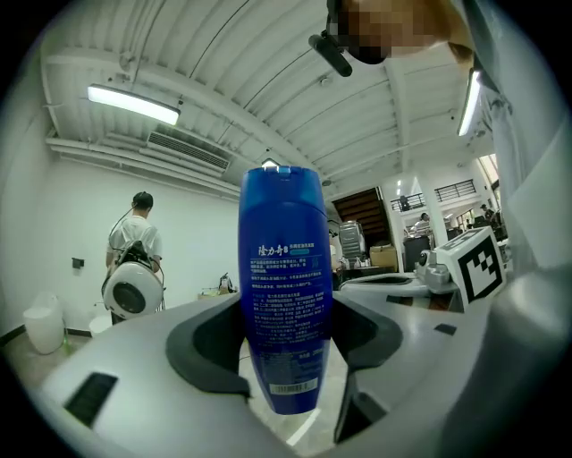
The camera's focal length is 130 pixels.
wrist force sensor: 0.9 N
Q1. Which one's nearer, the spot at pixel 318,285 or the spot at pixel 207,233?
A1. the spot at pixel 318,285

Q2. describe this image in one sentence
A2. A fisheye wrist view shows a gripper holding a blue bottle with a white label print in a white-walled room, with a person in a dark cap standing at the left and a black-and-white marker cube at the right.

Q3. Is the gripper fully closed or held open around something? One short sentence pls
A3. It's held partly open around an object.

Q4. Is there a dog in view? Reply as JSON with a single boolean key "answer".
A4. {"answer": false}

Q5. How much greater is the camera distance to the spot at pixel 395,242 than to the spot at pixel 305,224 in meters?
A5. around 2.345 meters

Q6. What's the camera depth reading for the spot at pixel 185,208 in meters?
A6. around 1.973 meters

Q7. How far is the bottle located at 284,296 from me, looking through this camera in meters?
A7. around 0.079 meters

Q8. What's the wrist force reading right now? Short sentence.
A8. The wrist force sensor reads 0.9 N.

